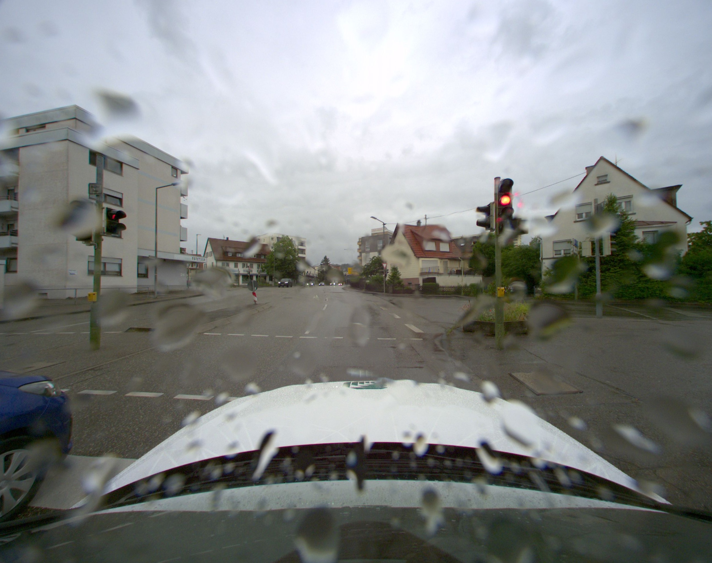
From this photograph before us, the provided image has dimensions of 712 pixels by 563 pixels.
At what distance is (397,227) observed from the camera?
36.2 metres

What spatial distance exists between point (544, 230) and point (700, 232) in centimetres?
1516

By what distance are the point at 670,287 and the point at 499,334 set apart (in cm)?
1970

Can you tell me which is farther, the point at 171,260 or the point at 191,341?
the point at 171,260

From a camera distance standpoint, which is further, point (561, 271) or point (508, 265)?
point (508, 265)

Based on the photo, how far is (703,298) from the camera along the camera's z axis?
1571 cm

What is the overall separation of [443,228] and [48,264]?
4115 cm

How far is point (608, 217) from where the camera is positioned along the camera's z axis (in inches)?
744

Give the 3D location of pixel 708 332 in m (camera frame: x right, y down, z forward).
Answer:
(8.20, 1.22, 6.29)

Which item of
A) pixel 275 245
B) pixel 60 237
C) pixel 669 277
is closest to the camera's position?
pixel 669 277

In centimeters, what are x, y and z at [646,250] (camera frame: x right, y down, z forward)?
(1870, -191, 1744)

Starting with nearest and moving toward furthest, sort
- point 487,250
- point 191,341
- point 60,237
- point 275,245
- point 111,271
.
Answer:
point 191,341 < point 60,237 < point 111,271 < point 487,250 < point 275,245

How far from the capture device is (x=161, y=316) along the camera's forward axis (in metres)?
11.3

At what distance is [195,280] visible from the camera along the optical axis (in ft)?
221

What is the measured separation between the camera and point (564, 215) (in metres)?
22.6

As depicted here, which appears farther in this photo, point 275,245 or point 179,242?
point 275,245

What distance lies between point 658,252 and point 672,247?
1.28 metres

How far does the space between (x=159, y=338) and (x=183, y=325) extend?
1.11 metres

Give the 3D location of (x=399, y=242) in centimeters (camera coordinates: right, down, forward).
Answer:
(526, -500, 3614)

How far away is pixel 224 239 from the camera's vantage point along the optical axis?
75645 mm

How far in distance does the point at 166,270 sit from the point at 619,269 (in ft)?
134

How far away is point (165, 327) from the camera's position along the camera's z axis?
25.3ft

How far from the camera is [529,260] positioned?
27575 millimetres
